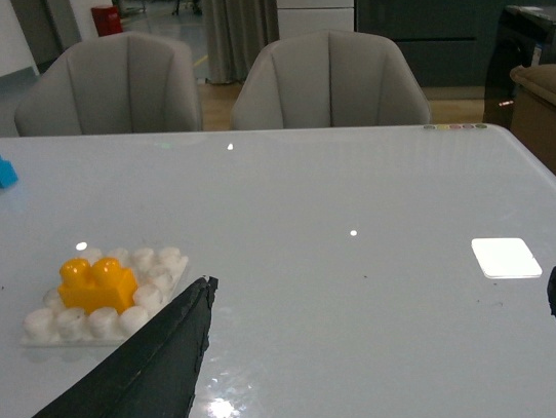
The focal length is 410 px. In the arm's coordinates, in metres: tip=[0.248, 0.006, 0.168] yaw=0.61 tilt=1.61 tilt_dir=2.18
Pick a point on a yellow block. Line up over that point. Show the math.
Yellow block: at (97, 285)
Going straight down, the gripper lands: below the picture
Offset right in the picture ≈ -0.239 m
Offset up in the picture ≈ 0.224 m
Picture right, in the arm's axes = (cos(yaw), sin(yaw)) = (cos(0.61), sin(0.61)) = (0.820, 0.573)
Picture up, in the arm's axes = (-sin(yaw), cos(yaw)) = (-0.573, 0.820)
Move = offset right * picture right + offset up * picture up = -0.239 * (0.820, 0.573) + 0.224 * (-0.573, 0.820) = (-0.324, 0.047) m
Goal = tip + move = (0.248, 0.006) + (-0.324, 0.047) = (-0.076, 0.053) m
Distance to move = sqrt((-0.324)^2 + 0.047^2) = 0.327 m
Lined up before moving (within 0.02 m)? 0.327 >= 0.02, so no
